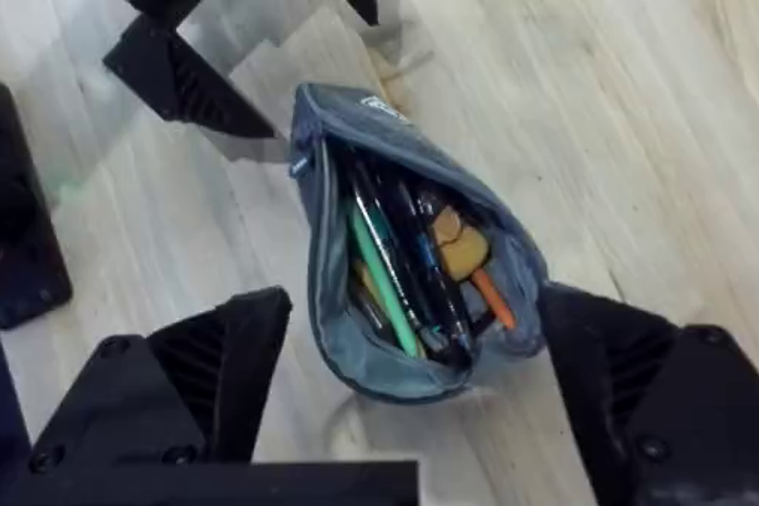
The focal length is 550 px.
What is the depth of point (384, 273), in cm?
36.3
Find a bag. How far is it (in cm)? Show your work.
Location: (345, 120)
Edges: (309, 250), (518, 222)
Apparent size = sqrt((518 - 309)**2 + (250 - 222)**2) = 211 px
True size ~ 12.0 cm
Distance = focal length * true size / apparent size = 550 * 12.0 / 211 = 31.3 cm
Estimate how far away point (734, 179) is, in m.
0.369
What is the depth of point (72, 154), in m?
0.445
